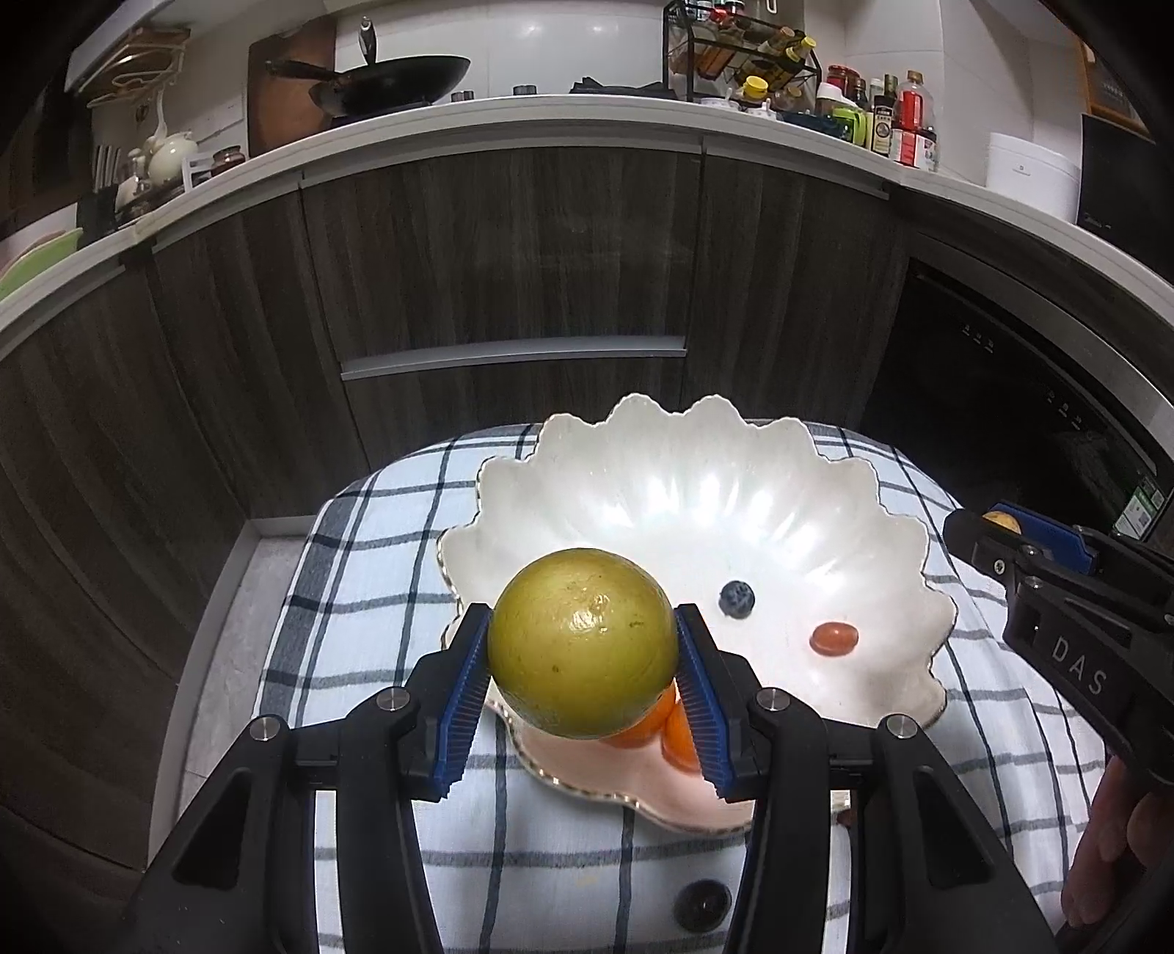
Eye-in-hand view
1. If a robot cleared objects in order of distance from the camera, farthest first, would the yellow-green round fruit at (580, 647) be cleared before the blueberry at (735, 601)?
No
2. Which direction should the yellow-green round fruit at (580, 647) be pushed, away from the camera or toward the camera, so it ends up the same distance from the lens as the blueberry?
Away from the camera
